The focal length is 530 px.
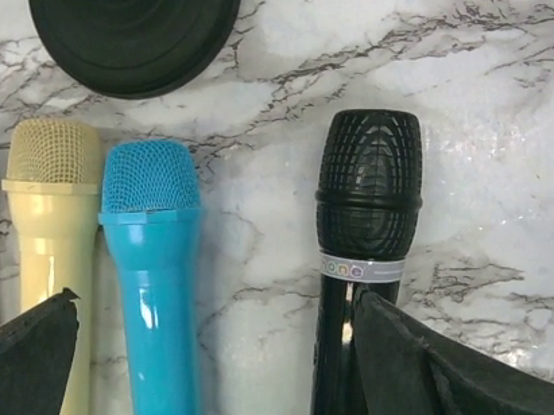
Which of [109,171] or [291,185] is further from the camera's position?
[291,185]

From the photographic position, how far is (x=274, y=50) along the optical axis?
264mm

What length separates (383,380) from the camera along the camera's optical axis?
12.3 cm

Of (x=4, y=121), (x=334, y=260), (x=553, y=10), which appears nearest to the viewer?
(x=334, y=260)

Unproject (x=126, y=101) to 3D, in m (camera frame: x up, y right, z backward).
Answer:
(0.055, -0.079, -0.273)

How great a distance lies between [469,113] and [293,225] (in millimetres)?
97

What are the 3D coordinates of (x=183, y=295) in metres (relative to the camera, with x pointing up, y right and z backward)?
(-0.041, -0.043, -0.239)

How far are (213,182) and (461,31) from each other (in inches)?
5.34

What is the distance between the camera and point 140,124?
272 millimetres

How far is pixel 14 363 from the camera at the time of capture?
0.10 meters

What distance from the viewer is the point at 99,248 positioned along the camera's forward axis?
275 millimetres

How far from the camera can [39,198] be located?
0.23 meters

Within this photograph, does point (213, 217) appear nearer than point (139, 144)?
No

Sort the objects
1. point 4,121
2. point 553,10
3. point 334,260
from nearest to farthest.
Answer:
point 334,260 → point 553,10 → point 4,121

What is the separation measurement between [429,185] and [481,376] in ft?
0.58

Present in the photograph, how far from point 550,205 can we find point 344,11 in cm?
13.1

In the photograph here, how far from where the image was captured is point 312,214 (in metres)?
0.26

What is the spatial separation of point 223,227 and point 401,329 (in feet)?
0.54

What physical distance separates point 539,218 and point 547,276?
0.03 meters

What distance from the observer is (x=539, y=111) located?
9.82 inches

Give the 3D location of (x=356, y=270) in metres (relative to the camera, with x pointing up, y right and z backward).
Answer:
(-0.026, 0.032, -0.221)

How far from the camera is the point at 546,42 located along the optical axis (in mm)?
249

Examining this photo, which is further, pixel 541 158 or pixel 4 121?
pixel 4 121
